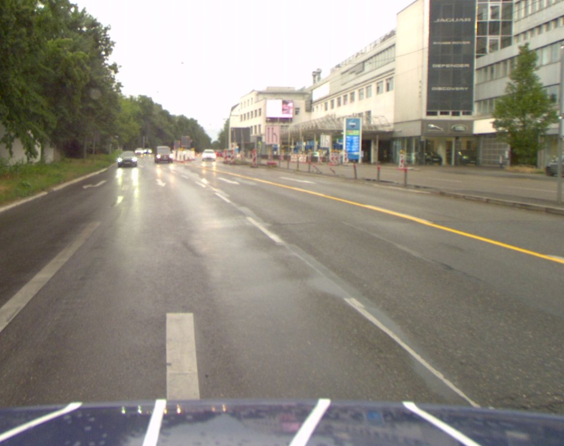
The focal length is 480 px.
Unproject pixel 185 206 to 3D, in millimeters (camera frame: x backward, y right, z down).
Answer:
(-13892, -2882, -463)

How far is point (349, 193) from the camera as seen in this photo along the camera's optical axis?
700 inches

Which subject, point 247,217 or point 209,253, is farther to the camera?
point 247,217

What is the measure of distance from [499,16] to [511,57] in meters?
13.0

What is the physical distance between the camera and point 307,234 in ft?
31.8

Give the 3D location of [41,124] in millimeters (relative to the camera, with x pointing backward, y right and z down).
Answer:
(-24686, -13629, -5410)

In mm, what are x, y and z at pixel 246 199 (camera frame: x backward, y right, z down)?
(-15568, -1242, -751)

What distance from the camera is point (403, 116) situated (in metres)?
63.8

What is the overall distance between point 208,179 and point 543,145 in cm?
3020

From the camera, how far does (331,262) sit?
7516mm

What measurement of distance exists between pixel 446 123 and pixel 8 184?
51.2 m

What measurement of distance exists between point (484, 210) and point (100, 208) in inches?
396

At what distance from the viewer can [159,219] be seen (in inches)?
441

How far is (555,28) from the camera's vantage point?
45225mm

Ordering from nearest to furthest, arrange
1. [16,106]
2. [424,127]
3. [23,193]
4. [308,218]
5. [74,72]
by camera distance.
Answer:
1. [308,218]
2. [23,193]
3. [16,106]
4. [74,72]
5. [424,127]

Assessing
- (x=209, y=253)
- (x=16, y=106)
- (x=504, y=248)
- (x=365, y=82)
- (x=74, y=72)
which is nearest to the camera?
(x=209, y=253)

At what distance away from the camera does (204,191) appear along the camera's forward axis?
717 inches

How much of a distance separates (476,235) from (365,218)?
251 cm

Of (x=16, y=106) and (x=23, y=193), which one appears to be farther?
(x=16, y=106)

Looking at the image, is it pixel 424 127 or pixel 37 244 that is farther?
pixel 424 127

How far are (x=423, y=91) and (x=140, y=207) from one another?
167ft

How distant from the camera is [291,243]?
346 inches

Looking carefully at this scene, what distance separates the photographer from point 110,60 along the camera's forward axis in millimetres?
37096
